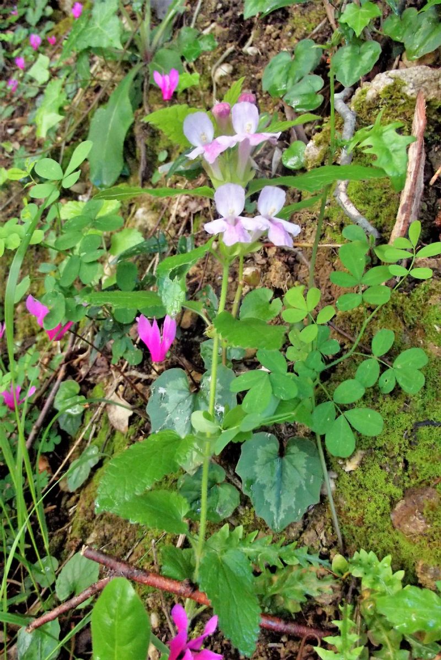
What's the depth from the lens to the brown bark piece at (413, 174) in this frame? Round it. roughly 43 cm
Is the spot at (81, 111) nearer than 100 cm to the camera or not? yes
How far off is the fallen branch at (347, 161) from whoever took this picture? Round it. roughly 47 cm
